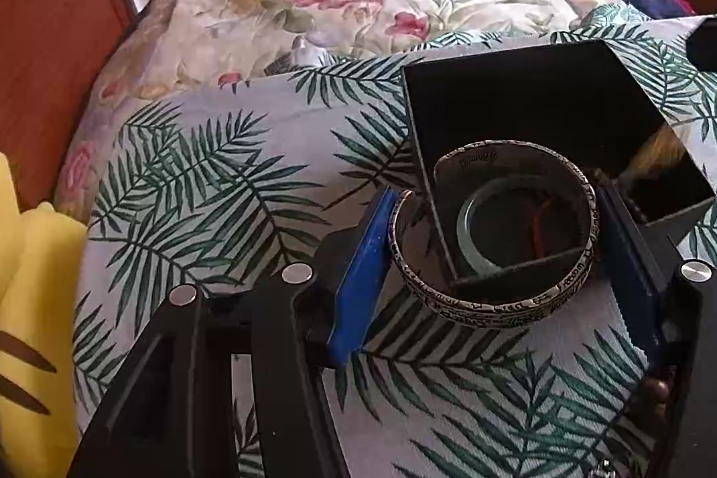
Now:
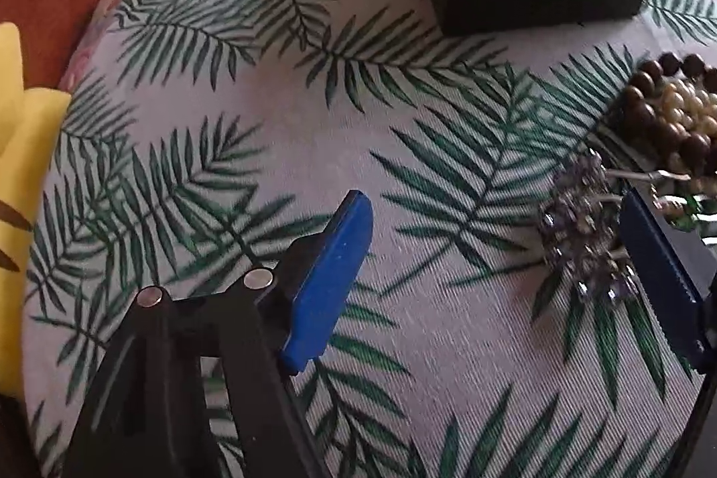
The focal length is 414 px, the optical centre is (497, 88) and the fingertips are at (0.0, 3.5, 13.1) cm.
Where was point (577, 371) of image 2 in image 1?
out of view
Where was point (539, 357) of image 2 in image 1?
out of view
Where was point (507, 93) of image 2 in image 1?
[527, 393]
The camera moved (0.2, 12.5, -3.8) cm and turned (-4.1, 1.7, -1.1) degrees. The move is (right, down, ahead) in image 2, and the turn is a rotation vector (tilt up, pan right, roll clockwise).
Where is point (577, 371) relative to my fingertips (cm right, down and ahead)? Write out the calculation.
Match in image 1: out of view, so can't triangulate
Depth: about 11.2 cm
Right of the camera: about 2.6 cm
Down from the camera: about 9.4 cm
Offset = (right, down, depth) - fingertips = (2.6, 9.4, 11.2) - (0.0, 3.5, 13.1) = (2.6, 5.9, -1.9) cm
Is that point where the fingertips would close? no
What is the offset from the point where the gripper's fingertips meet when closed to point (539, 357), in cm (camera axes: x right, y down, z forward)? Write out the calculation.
Match in image 1: out of view, so can't triangulate
Depth: about 11.5 cm
Right of the camera: about 1.4 cm
Down from the camera: about 8.9 cm
Offset = (right, down, depth) - fingertips = (1.4, 8.9, 11.5) - (0.0, 3.5, 13.1) = (1.4, 5.4, -1.6) cm
Is that point where the fingertips would close? no
